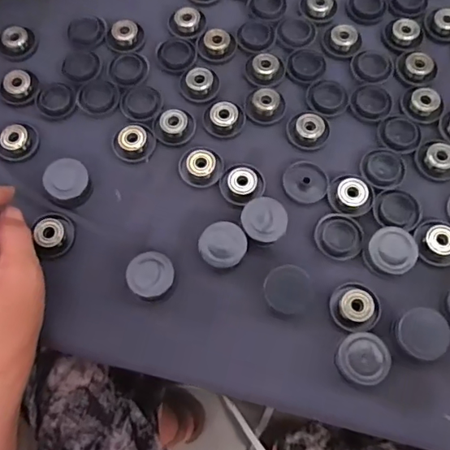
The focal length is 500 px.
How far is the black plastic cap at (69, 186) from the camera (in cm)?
37.4
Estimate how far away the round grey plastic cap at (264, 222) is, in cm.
36.1
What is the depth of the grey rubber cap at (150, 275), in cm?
35.3
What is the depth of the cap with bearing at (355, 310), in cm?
34.5
